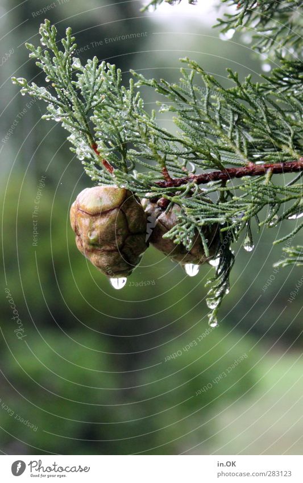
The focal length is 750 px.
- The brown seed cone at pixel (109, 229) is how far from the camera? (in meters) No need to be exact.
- 0.23 meters.
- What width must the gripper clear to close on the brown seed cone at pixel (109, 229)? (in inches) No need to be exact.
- 1 inch.
